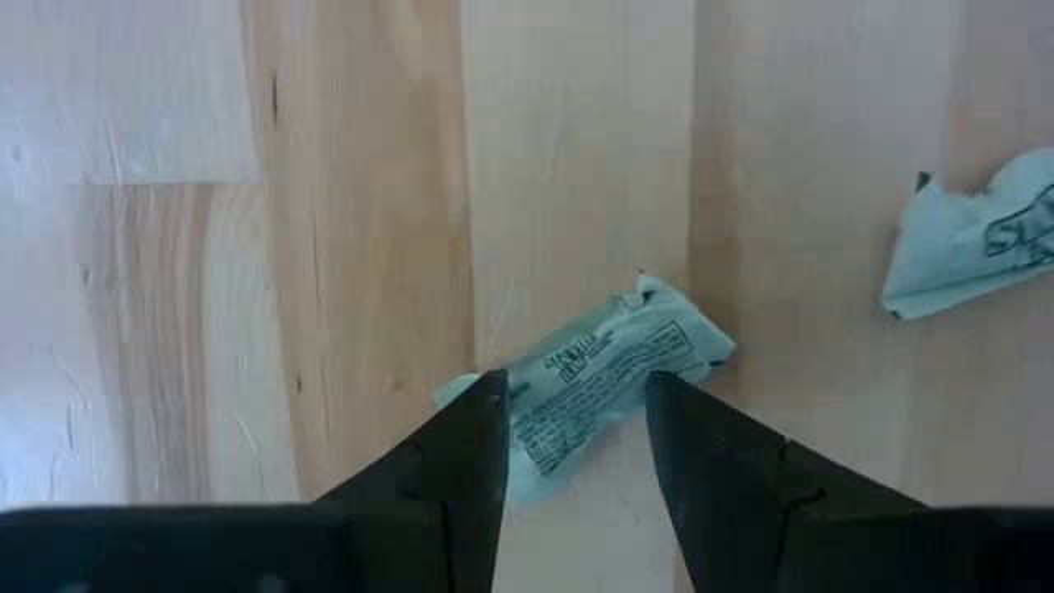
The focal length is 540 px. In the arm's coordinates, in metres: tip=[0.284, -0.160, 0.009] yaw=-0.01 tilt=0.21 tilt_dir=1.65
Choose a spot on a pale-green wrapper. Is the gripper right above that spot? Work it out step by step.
Pale-green wrapper: pixel (596, 387)
Where the gripper would land: (581, 395)
Gap right in the image ≈ 0.003 m
Gap up in the image ≈ 0.002 m
Image right, in the arm's axes = (cos(yaw), sin(yaw)) = (cos(-0.01), sin(-0.01)) = (1.000, -0.010)
Image up, in the arm's axes = (-sin(yaw), cos(yaw)) = (0.010, 1.000)
Move = gap right × image right + gap up × image up = 0.003 × (1.000, -0.010) + 0.002 × (0.010, 1.000) = (0.003, 0.002) m
Goal = tip + move = (0.284, -0.160) + (0.003, 0.002) = (0.287, -0.158) m
Distance to move = √(0.003² + 0.002²) = 0.004 m
Lined up (within 0.02 m)? 0.004 < 0.02, so yes
